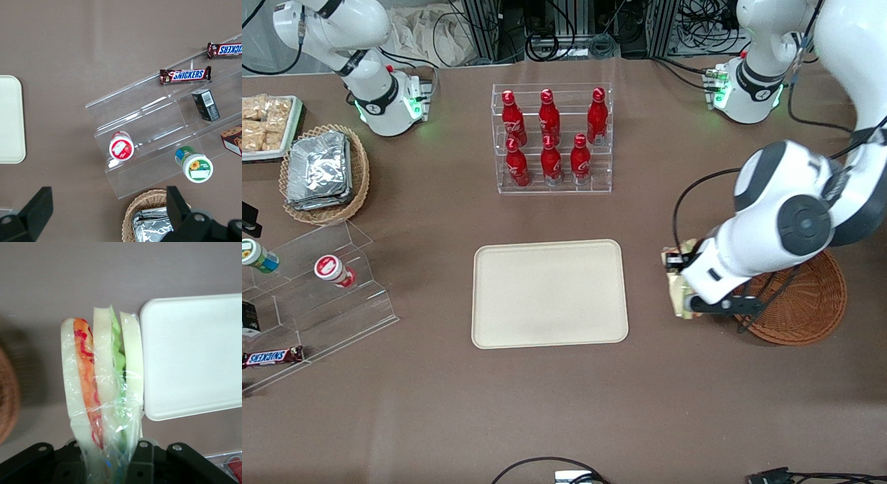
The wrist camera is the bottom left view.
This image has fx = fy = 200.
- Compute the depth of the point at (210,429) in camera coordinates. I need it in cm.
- Roughly 48.5 cm from the viewpoint.
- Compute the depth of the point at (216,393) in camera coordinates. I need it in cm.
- Roughly 45.3 cm from the viewpoint.
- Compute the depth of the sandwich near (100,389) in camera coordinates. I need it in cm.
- Roughly 12.4 cm from the viewpoint.
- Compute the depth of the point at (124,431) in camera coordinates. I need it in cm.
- Roughly 12.0 cm from the viewpoint.
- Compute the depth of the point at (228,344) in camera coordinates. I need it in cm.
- Roughly 41.9 cm from the viewpoint.
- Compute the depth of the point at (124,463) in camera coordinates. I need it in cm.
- Roughly 11.5 cm from the viewpoint.
